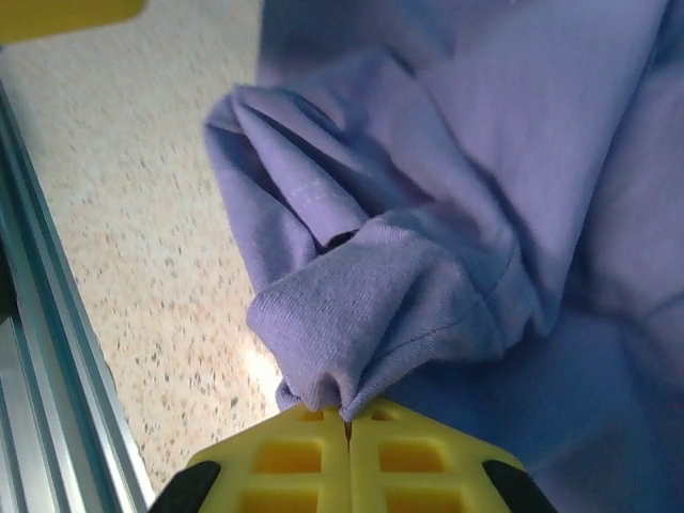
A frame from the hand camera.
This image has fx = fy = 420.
What's the depth of the spot at (446, 462) in this frame in centimetres? Just the number.
6.5

What's the depth of the spot at (478, 484) in this frame in centimetres? Just the number.
5.7

What's the depth of the spot at (521, 125) in this frame in centimetres? Just the number.
12.8

What's the depth of the spot at (20, 444) in this frame in centimetres? Just the number.
25.7

What's the depth of the spot at (53, 171) in this frame in centimetres? Just the number.
33.7

